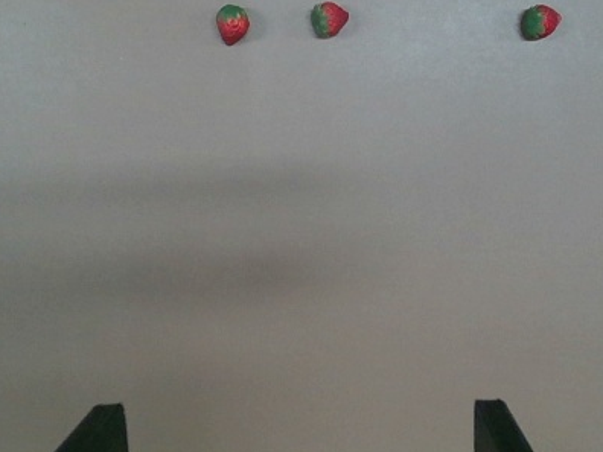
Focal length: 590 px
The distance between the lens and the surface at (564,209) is 59.5 cm.
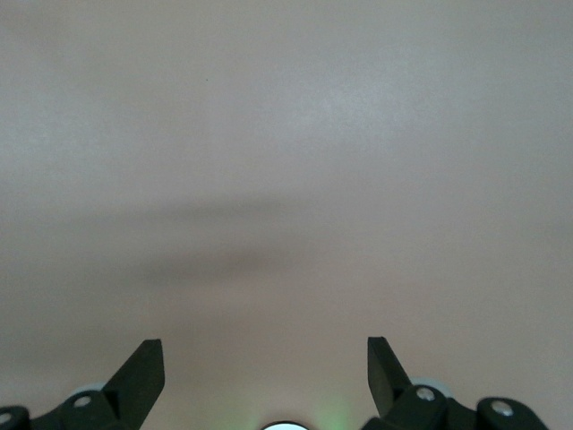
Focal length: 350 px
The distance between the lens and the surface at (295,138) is 59.1 cm.
